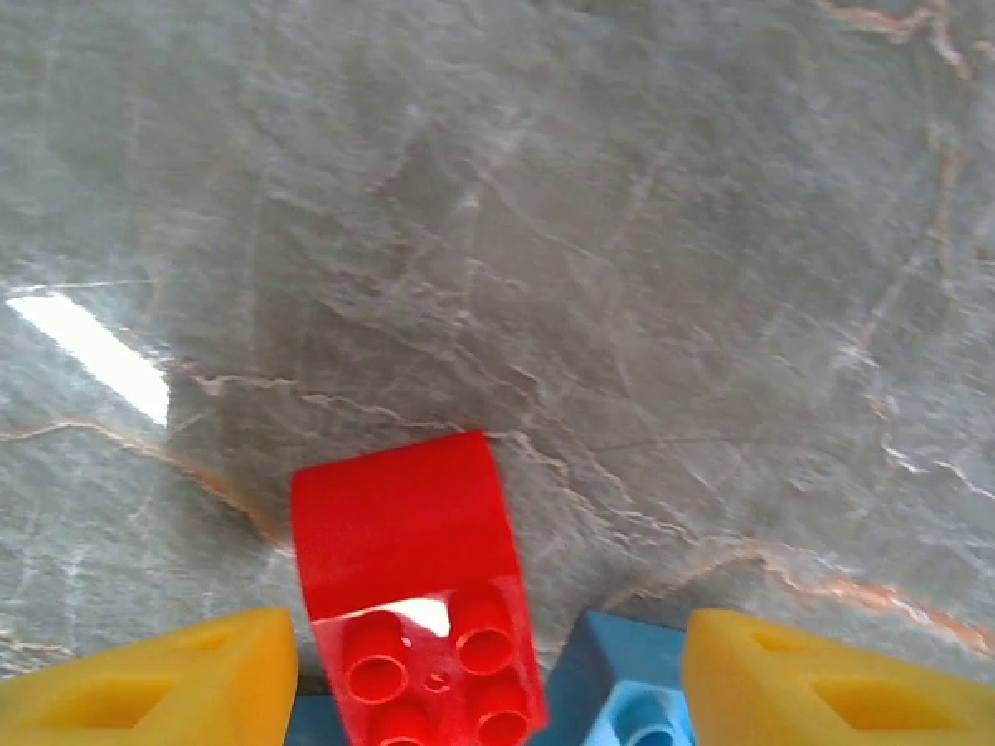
Input: Looking at a see-through print of this image from the printed side, is the red brick at 412,614 to the right or left of the light blue bricks at 621,738?
Output: Left
Input: If the photo is rotated 180 degrees, on which side of the red brick at 412,614 does the light blue bricks at 621,738 appear, right or left?
Output: Left
Input: If pixel rows were numbered from the bottom of the photo upward, which of the light blue bricks at 621,738 or the red brick at 412,614 would sit on a lower-numbered row?
Output: The light blue bricks
